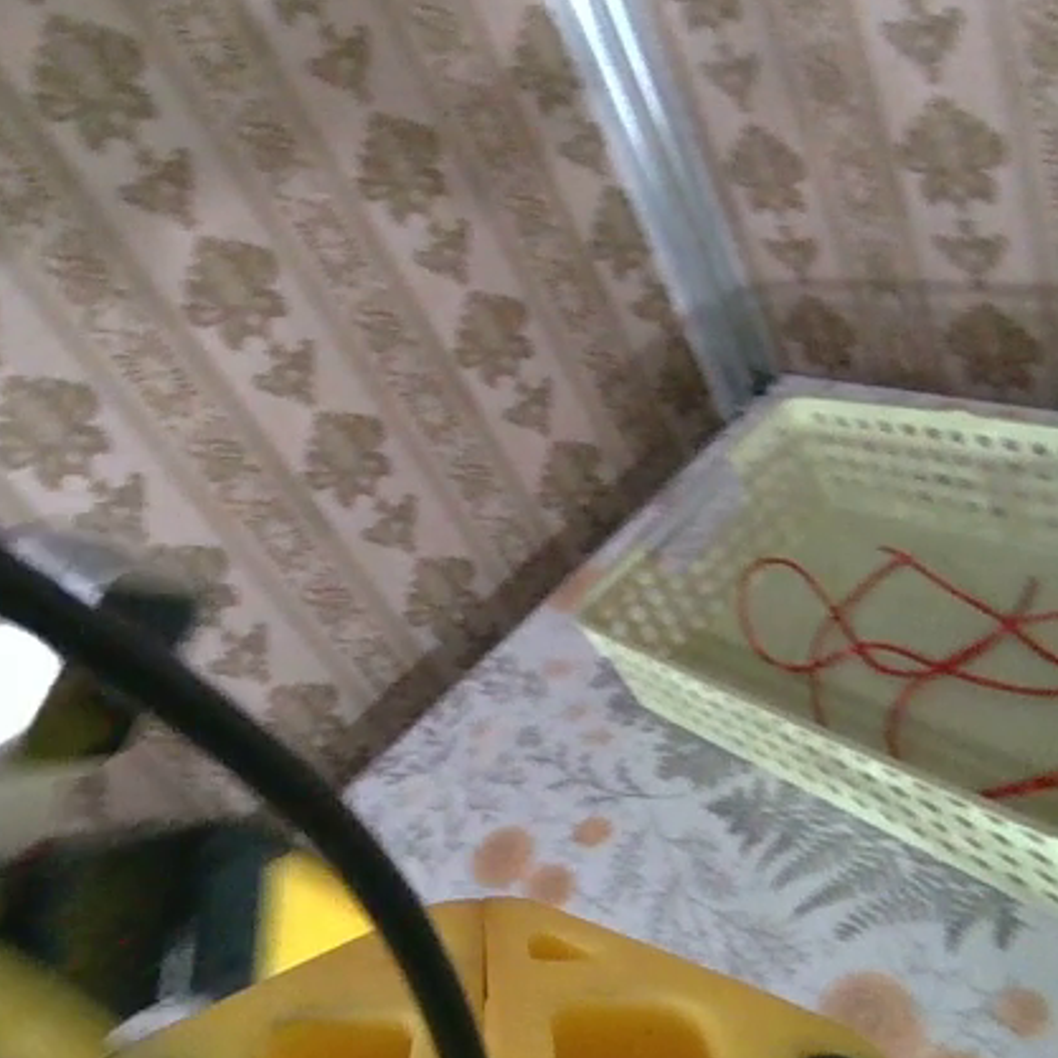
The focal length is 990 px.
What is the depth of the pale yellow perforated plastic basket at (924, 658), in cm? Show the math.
Real size ≈ 22.3 cm
Edge pixels: (847, 808), (1051, 413)
Size in the image = √((1051 - 847)² + (808 - 413)²) = 445 px
Depth = focal length × real size / size in the image = 990 × 22.3 / 445 = 49.6 cm
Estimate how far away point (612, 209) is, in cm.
74.6
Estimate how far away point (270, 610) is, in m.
0.69
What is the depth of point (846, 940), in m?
0.43
